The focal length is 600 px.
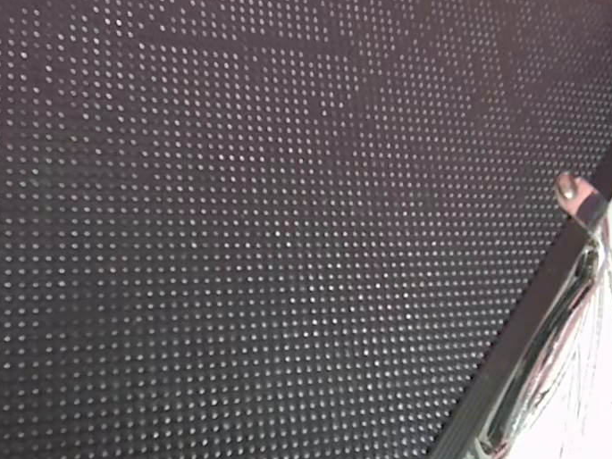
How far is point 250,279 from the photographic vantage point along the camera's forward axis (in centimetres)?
11.9

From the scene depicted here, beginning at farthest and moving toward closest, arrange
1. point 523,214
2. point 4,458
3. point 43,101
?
point 523,214 → point 43,101 → point 4,458

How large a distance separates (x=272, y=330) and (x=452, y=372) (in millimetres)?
41

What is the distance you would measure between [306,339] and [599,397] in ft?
0.479

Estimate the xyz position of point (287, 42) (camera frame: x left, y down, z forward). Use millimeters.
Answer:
(4, -39, 140)

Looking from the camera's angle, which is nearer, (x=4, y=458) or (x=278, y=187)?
(x=4, y=458)

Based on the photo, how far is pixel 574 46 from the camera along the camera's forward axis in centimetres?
17.3

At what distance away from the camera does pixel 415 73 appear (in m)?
0.150

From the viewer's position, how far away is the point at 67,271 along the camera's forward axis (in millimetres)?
109

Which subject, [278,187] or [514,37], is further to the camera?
[514,37]

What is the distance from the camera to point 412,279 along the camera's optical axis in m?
0.131

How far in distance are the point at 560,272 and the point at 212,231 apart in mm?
86

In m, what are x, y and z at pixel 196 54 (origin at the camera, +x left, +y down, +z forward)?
(0.023, -0.033, 0.131)

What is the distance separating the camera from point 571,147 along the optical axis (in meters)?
0.160

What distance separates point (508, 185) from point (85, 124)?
0.318ft

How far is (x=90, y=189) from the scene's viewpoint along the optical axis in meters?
0.115

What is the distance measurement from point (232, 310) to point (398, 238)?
4.1 cm

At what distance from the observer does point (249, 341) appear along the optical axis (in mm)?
115

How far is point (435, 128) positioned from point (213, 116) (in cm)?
5.4

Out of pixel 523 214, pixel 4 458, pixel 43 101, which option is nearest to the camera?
pixel 4 458

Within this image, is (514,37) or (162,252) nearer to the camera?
(162,252)

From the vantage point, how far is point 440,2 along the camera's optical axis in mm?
161

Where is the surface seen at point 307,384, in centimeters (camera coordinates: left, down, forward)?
(0.0, 2.9, 11.6)
